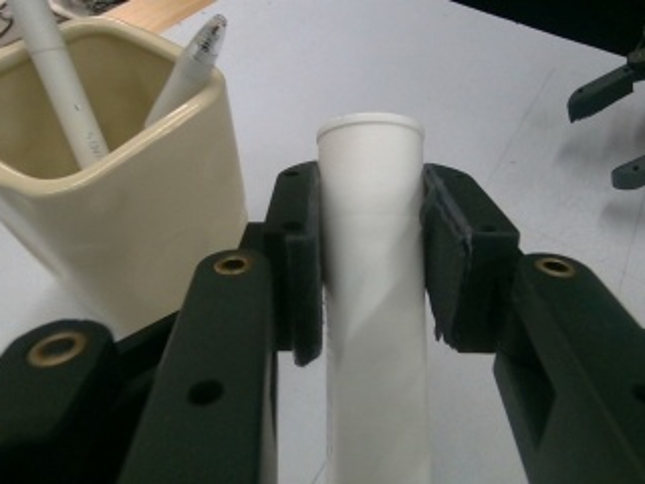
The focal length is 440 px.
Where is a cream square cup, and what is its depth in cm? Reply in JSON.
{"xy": [119, 222], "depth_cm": 14.3}
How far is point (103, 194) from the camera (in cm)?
13.2
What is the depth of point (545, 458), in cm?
6.5
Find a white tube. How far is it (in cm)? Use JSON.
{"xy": [87, 146], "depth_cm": 17.1}
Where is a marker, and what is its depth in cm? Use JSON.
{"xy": [188, 81], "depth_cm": 15.3}
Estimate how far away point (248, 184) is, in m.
0.274
